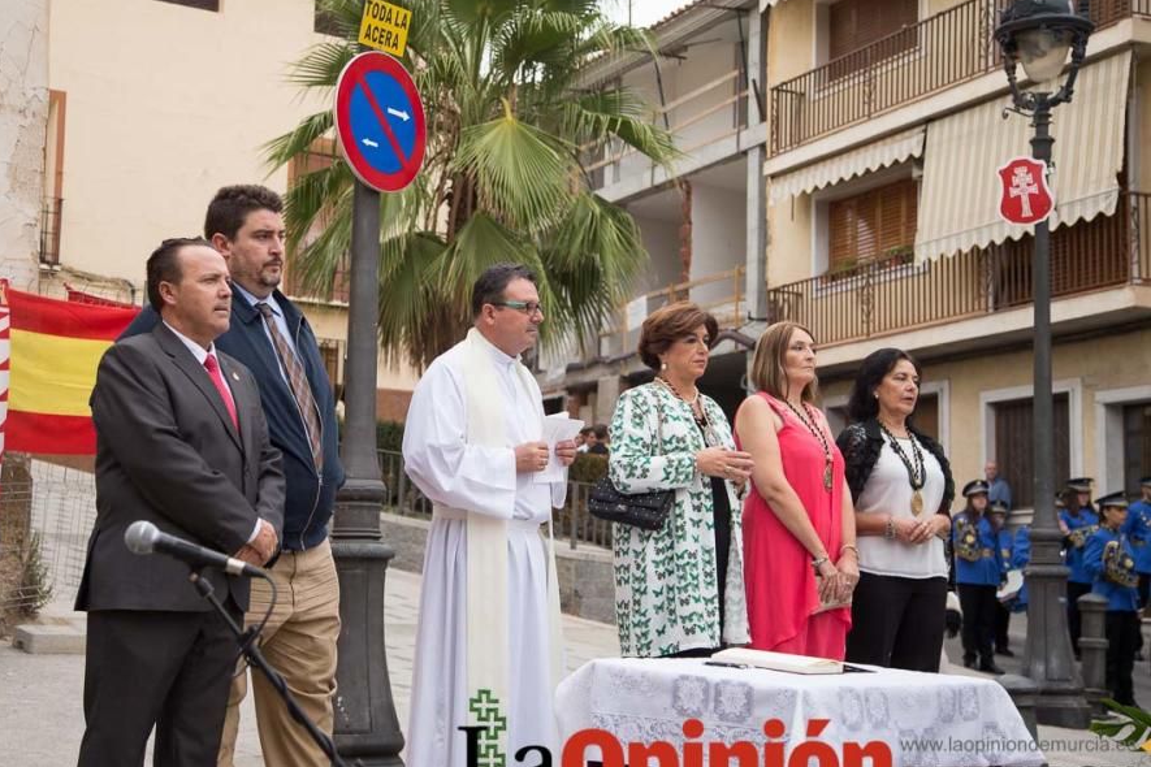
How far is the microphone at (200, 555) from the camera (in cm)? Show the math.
Opposite edges: (124, 535), (265, 571)
Real span across the view ≈ 33.8 cm
Apparent span = √((265 - 124)² + (571 - 535)²) = 146 px
Focal length ≈ 1590 px
Depth = focal length × real span / apparent span = 1590 × 33.8 / 146 = 368.1 cm
